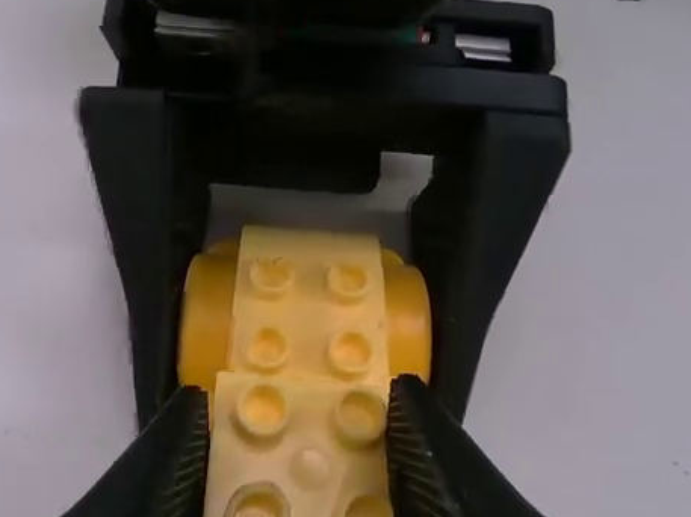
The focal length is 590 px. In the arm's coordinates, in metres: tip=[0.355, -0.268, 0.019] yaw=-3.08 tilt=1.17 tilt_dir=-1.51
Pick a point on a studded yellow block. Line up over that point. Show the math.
Studded yellow block: pixel (309, 461)
Going straight down, the gripper lands at: (298, 433)
Offset right in the picture ≈ 0.002 m
Offset up in the picture ≈ -0.005 m
Picture right, in the arm's axes = (cos(yaw), sin(yaw)) = (cos(-3.08), sin(-3.08)) = (-0.998, -0.062)
Picture up, in the arm's axes = (-sin(yaw), cos(yaw)) = (0.062, -0.998)
Move = offset right × picture right + offset up × picture up = 0.002 × (-0.998, -0.062) + (-0.005) × (0.062, -0.998) = (-0.002, 0.005) m
Goal = tip + move = (0.355, -0.268) + (-0.002, 0.005) = (0.353, -0.263) m
Distance to move = √((-0.002)² + 0.005²) = 0.005 m
Lined up before moving (within 0.02 m)? 0.005 < 0.02, so yes
